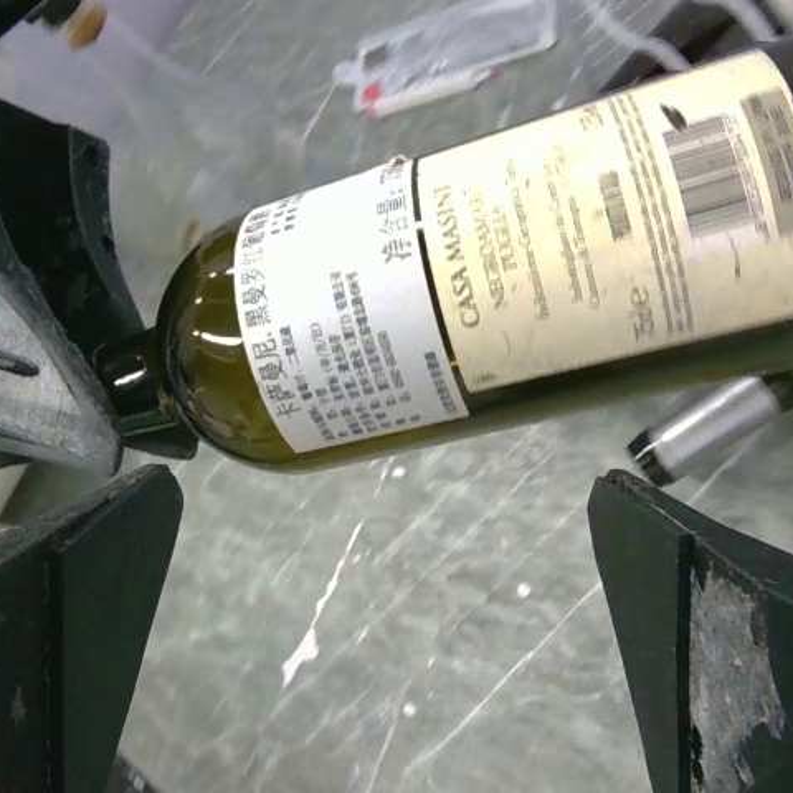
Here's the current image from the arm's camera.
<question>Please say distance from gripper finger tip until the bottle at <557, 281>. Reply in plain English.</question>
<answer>The separation between the fingertips and the bottle at <557, 281> measures 2.2 inches.</answer>
